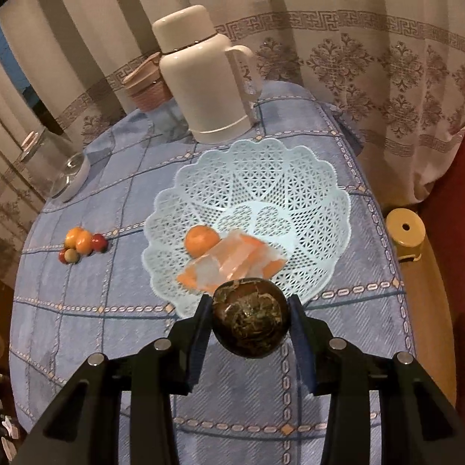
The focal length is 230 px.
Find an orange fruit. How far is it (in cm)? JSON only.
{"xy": [201, 237], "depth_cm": 23.8}
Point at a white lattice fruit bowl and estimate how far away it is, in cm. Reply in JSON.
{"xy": [274, 192], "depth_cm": 27.6}
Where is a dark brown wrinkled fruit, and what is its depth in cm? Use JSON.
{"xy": [251, 316], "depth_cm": 10.1}
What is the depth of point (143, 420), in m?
0.041
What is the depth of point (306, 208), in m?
0.249
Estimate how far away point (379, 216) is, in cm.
24.8
